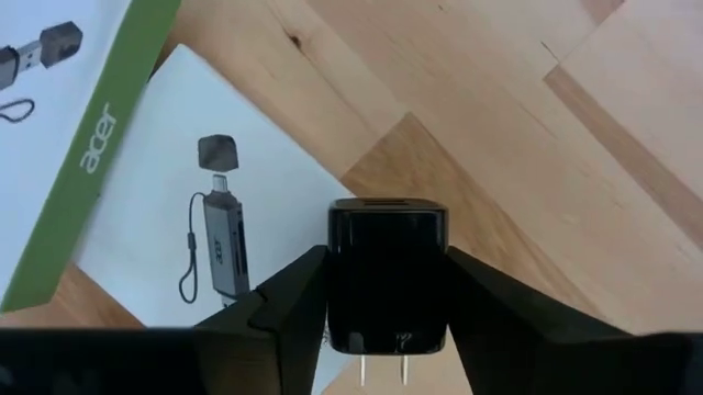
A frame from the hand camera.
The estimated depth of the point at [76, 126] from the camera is 4.1 inches.
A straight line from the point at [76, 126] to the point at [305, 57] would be 3.0 inches long.
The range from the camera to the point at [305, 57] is 5.2 inches.
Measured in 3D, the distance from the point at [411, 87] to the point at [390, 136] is 0.8 inches.
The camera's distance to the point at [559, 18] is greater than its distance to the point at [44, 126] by 1.0 inches.
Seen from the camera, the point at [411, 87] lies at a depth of 5.3 inches.
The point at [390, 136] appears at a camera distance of 5.3 inches.
